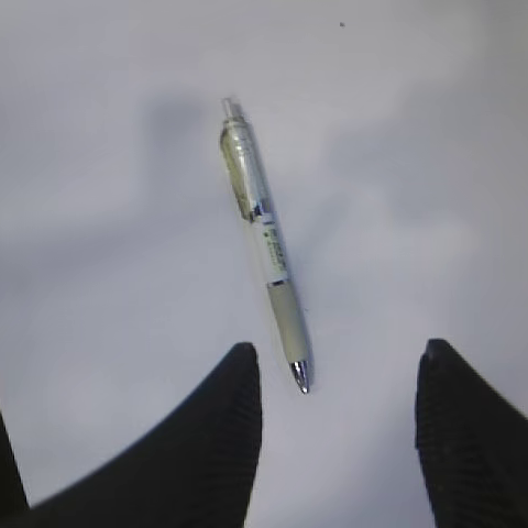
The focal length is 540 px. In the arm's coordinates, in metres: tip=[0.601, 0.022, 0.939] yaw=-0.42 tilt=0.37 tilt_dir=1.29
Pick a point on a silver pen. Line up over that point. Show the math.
Silver pen: at (238, 147)
Where the gripper would land: (347, 275)
Offset right in the picture ≈ -0.054 m
Offset up in the picture ≈ 0.065 m
Picture right, in the arm's axes = (cos(yaw), sin(yaw)) = (cos(-0.42), sin(-0.42)) = (0.913, -0.408)
Picture up, in the arm's axes = (-sin(yaw), cos(yaw)) = (0.408, 0.913)
Move = offset right × picture right + offset up × picture up = -0.054 × (0.913, -0.408) + 0.065 × (0.408, 0.913) = (-0.023, 0.081) m
Target = tip + move = (0.601, 0.022) + (-0.023, 0.081) = (0.578, 0.103) m
Length of the move = √((-0.023)² + 0.081²) = 0.084 m
Already lined up (within 0.02 m)? 0.084 ≥ 0.02, so no
